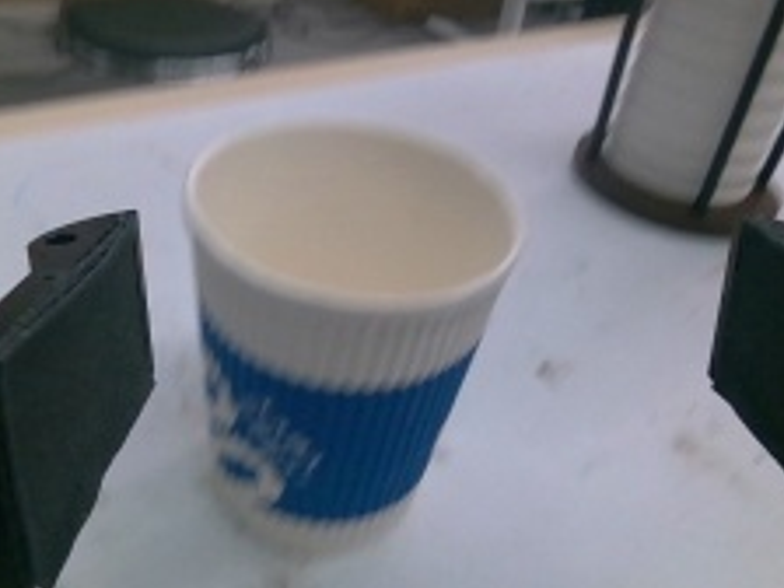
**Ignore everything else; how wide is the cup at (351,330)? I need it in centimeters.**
6.5 centimeters.

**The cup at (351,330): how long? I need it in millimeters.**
101 millimeters.

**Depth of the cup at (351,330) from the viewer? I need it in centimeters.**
15.0 centimeters.

